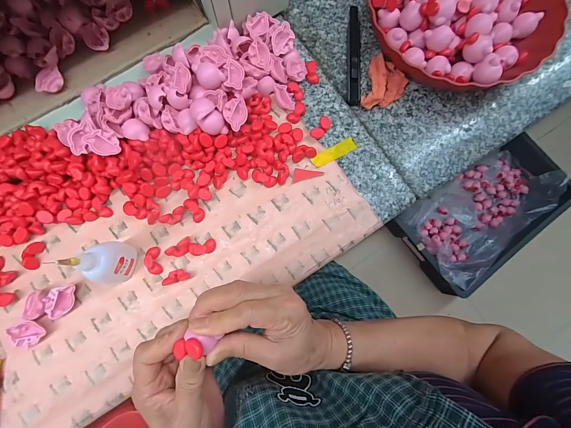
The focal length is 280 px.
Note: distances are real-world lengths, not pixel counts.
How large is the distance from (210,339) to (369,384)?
0.460ft

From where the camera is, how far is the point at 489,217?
1077mm

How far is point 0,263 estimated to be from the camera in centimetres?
32.4

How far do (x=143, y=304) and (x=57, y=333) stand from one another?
99 mm

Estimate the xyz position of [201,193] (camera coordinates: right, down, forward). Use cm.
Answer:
(-9.9, -2.4, 33.0)

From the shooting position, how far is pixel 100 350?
312 mm

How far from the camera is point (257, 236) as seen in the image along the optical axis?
33.4cm

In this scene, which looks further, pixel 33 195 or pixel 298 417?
pixel 33 195

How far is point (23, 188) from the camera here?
31.9 cm

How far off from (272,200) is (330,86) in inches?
7.01

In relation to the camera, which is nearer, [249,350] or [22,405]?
[249,350]

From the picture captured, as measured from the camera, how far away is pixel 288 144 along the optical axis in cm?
34.6

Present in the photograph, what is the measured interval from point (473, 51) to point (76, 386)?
0.610 meters

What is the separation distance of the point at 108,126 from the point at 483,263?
1.148 m

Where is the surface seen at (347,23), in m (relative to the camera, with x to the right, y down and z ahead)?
(0.089, -0.276, 0.406)

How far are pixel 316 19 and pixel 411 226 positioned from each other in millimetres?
782

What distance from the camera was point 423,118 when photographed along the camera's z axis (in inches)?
14.94

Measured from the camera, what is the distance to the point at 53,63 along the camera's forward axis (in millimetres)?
344

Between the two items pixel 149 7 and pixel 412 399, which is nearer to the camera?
pixel 412 399

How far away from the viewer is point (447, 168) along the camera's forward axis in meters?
0.368

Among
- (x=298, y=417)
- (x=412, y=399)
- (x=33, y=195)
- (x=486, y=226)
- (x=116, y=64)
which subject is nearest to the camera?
(x=412, y=399)

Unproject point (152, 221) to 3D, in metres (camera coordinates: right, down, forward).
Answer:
(-0.157, 0.009, 0.330)

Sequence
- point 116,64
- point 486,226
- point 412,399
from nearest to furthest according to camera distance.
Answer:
point 412,399 → point 116,64 → point 486,226
